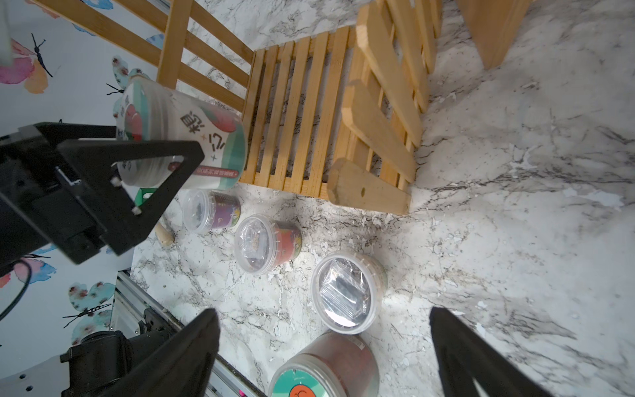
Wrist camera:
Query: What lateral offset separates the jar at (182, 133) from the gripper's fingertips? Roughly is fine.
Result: 11 cm left
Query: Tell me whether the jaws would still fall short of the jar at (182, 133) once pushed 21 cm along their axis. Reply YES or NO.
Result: NO
